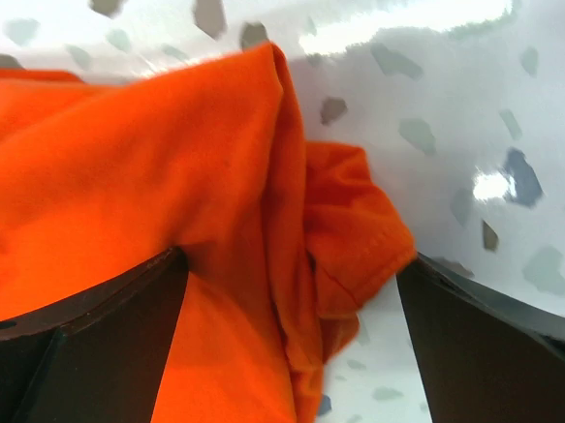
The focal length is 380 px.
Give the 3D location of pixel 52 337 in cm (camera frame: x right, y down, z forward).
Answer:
(-4.2, 2.3, 6.9)

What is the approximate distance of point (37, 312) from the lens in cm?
8.6

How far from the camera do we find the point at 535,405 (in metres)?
0.06

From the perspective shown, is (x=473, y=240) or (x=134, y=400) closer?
(x=134, y=400)

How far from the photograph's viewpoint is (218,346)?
150 mm

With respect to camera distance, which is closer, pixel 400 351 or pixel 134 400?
pixel 134 400

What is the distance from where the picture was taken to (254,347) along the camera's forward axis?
142mm

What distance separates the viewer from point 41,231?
14.9cm

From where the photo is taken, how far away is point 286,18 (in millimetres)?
131

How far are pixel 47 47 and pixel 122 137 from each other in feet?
0.24

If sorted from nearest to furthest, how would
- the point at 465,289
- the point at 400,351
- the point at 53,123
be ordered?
the point at 465,289 < the point at 53,123 < the point at 400,351

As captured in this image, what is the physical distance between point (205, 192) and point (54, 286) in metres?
0.09

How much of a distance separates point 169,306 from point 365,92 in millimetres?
101

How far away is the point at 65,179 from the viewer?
13.0 cm

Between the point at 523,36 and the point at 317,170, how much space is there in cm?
7.7

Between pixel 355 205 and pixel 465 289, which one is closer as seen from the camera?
pixel 465 289

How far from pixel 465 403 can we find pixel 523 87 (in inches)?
3.84

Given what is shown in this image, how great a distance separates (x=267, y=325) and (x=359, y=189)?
0.06 m

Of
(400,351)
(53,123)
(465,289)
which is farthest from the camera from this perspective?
(400,351)

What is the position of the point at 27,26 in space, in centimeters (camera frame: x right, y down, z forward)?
(-10.4, -7.5, 15.6)

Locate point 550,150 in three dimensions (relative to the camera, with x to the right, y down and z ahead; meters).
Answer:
(0.090, -0.020, 0.124)

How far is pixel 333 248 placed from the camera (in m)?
0.12

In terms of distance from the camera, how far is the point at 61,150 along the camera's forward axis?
12.4 cm
